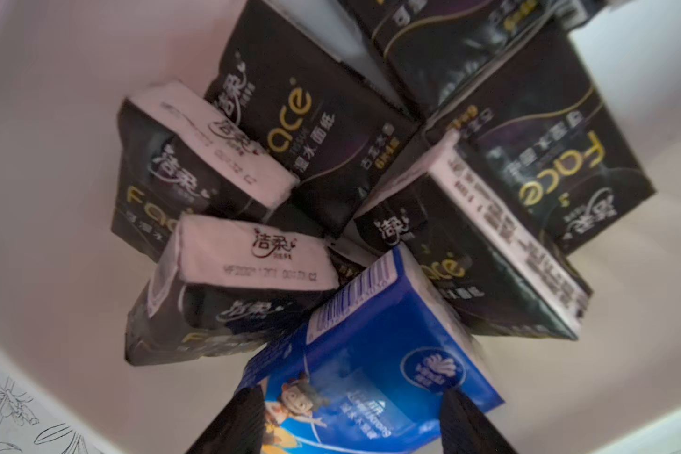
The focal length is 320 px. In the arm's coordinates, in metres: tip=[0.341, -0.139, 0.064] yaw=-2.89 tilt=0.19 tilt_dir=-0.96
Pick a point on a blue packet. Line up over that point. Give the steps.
Blue packet: pixel (354, 379)
Going straight down, the gripper lands at: (353, 407)
Error right in the image: about 0.000 m
Error up in the image: about 0.010 m
Image right, in the arm's axes = (cos(yaw), sin(yaw)) = (cos(-2.89), sin(-2.89)) = (-0.969, -0.249)
Image up, in the arm's axes = (-sin(yaw), cos(yaw)) = (0.249, -0.969)
Move = error right * image right + error up * image up = 0.000 * (-0.969, -0.249) + 0.010 * (0.249, -0.969) = (0.002, -0.010) m
Goal = tip + move = (0.341, -0.139) + (0.002, -0.010) = (0.343, -0.149) m
Length of the move = sqrt(0.002^2 + (-0.010)^2) = 0.010 m
Lined up before the move (within 0.02 m)? 0.010 < 0.02, so yes
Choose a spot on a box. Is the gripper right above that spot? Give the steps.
Box: pixel (298, 101)
Going straight down, the gripper lands at: (353, 407)
Error right in the image: about -0.019 m
Error up in the image: about 0.083 m
Image right, in the arm's axes = (cos(yaw), sin(yaw)) = (cos(-2.89), sin(-2.89)) = (-0.969, -0.249)
Image up, in the arm's axes = (-sin(yaw), cos(yaw)) = (0.249, -0.969)
Move = error right * image right + error up * image up = -0.019 * (-0.969, -0.249) + 0.083 * (0.249, -0.969) = (0.039, -0.076) m
Goal = tip + move = (0.341, -0.139) + (0.039, -0.076) = (0.380, -0.215) m
Length of the move = sqrt(0.039^2 + (-0.076)^2) = 0.085 m
Lined up (within 0.02 m)? 0.085 >= 0.02, so no
